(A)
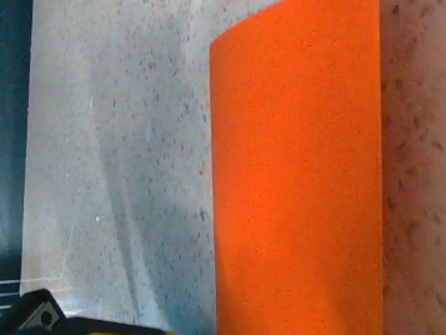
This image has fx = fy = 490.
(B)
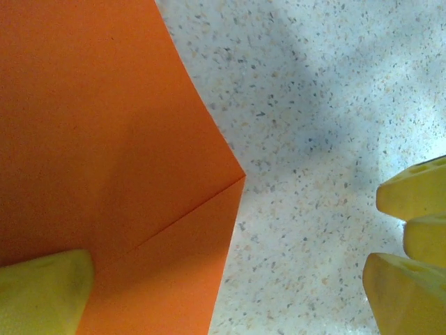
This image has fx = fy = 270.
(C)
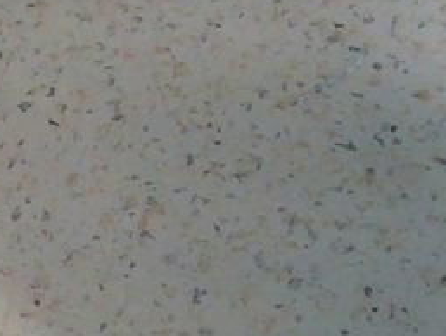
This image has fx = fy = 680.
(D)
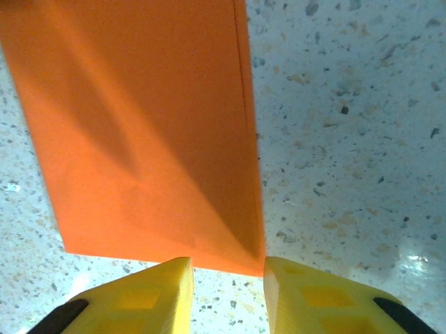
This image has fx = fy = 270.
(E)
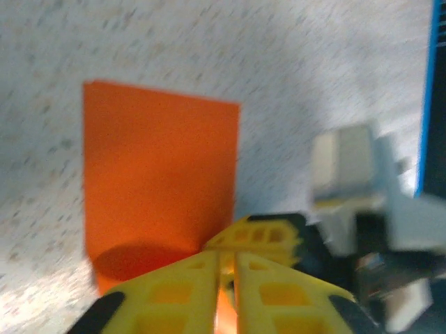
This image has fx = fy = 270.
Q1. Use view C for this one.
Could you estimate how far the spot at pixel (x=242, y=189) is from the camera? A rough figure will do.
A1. 187 mm or so.

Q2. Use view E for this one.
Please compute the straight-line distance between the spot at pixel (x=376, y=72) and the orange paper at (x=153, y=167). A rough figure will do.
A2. Roughly 315 mm in a straight line.

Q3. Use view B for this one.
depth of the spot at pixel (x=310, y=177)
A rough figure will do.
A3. The depth is 155 mm.

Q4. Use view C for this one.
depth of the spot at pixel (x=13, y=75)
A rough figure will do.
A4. Estimated at 211 mm.

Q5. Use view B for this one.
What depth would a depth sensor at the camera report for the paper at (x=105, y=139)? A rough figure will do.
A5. 97 mm.

